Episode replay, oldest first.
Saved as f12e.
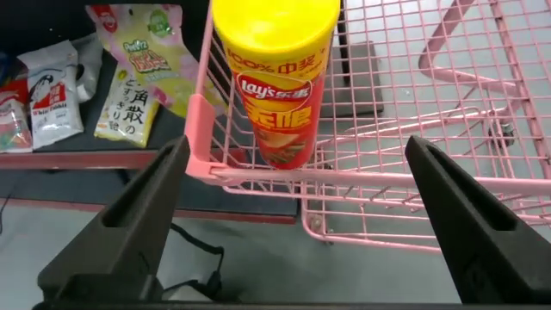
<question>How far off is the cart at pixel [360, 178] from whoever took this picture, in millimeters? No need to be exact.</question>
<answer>203</answer>
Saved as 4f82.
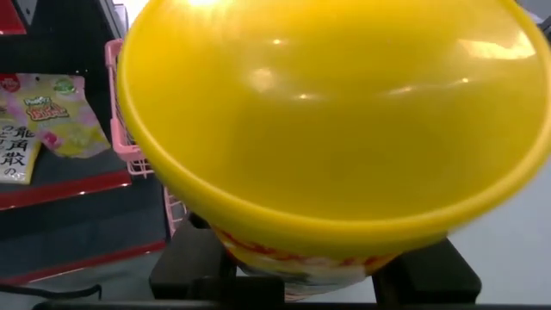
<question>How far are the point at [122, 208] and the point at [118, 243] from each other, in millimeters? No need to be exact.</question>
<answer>120</answer>
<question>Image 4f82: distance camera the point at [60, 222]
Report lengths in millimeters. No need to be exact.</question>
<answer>971</answer>
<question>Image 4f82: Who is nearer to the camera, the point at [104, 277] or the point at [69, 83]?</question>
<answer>point at [69, 83]</answer>
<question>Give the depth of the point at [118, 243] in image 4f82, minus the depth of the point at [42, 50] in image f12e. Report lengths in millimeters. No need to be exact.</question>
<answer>345</answer>
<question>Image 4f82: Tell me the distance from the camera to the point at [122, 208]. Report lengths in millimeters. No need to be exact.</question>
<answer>1017</answer>
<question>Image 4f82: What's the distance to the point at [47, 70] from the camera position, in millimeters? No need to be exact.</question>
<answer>718</answer>
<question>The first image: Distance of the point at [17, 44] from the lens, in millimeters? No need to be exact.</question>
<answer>741</answer>
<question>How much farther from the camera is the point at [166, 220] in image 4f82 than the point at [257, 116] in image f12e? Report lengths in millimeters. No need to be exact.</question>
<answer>795</answer>
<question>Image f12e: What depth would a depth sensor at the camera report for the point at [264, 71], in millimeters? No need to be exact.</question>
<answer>160</answer>
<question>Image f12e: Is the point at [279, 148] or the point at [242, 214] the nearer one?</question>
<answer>point at [279, 148]</answer>
